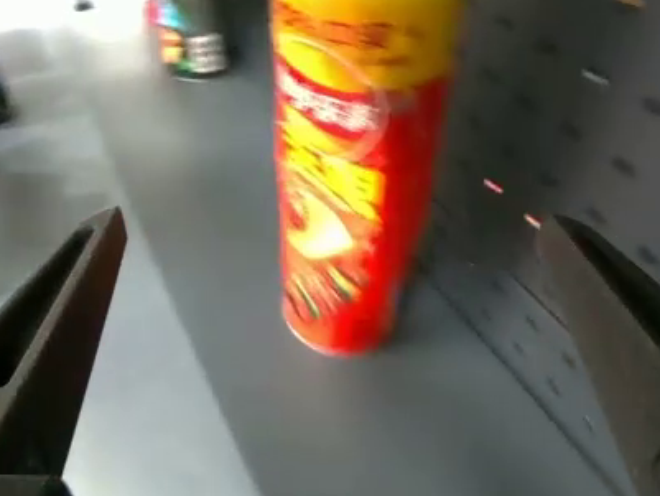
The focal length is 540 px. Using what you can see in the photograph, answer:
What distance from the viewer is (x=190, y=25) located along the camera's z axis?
48.1cm

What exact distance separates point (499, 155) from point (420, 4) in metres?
0.121

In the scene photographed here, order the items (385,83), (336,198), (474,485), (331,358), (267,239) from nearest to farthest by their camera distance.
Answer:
(385,83) < (336,198) < (474,485) < (331,358) < (267,239)

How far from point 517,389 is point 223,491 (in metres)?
0.173

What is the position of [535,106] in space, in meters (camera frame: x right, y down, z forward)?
(0.090, -0.062, 0.242)

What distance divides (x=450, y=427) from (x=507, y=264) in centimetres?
9.4

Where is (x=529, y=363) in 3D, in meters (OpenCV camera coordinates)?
(0.111, 0.065, 0.310)

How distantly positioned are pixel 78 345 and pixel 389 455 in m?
0.227

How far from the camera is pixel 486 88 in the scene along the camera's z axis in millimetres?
264

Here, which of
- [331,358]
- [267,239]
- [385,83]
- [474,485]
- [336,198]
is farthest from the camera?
[267,239]

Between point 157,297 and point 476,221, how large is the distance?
0.203 meters

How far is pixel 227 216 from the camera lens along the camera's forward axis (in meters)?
0.399

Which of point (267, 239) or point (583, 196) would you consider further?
point (267, 239)

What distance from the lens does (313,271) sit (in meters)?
0.277

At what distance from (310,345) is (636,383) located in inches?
9.77

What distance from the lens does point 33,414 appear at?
76 millimetres

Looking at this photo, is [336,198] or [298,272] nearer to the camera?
[336,198]

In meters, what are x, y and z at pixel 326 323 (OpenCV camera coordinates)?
(-0.002, 0.042, 0.304)

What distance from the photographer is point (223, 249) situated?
1.234 feet

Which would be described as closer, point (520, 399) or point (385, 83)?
point (385, 83)

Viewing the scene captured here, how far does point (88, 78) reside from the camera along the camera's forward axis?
520 mm

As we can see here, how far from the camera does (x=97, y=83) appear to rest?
51.6 centimetres

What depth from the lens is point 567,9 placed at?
0.211 meters
